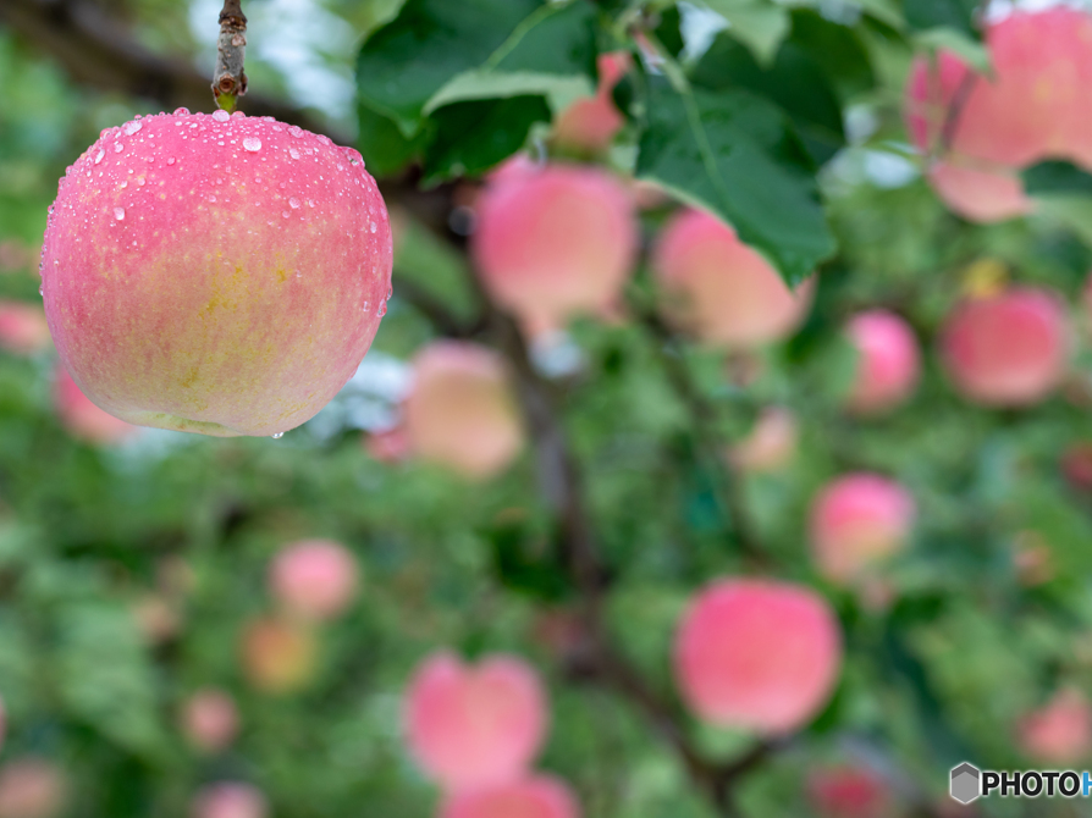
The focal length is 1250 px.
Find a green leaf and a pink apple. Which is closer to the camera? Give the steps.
Green leaf: pixel (738, 171), depth ≈ 35.4 cm
Pink apple: pixel (215, 272), depth ≈ 31.0 cm
Compare the depths: 31.0 < 35.4
Answer: pink apple
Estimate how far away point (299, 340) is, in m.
0.317
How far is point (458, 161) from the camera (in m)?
0.362
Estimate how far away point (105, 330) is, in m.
0.313
